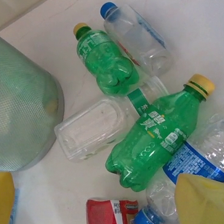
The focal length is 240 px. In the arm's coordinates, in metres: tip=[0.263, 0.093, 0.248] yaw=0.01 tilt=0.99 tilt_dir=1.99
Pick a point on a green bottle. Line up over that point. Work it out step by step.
Green bottle: pixel (156, 132)
Where the gripper would land: (198, 197)
Gap right in the picture ≈ -0.025 m
Gap up in the picture ≈ 0.067 m
Picture right, in the arm's axes = (cos(yaw), sin(yaw)) = (cos(0.01), sin(0.01)) = (1.000, 0.010)
Picture up, in the arm's axes = (-sin(yaw), cos(yaw)) = (-0.010, 1.000)
Move = gap right × picture right + gap up × picture up = -0.025 × (1.000, 0.010) + 0.067 × (-0.010, 1.000) = (-0.026, 0.067) m
Target = tip + move = (0.263, 0.093) + (-0.026, 0.067) = (0.237, 0.160) m
Distance to move = √((-0.026)² + 0.067²) = 0.072 m
Lined up before moving (within 0.02 m)? 0.072 ≥ 0.02, so no
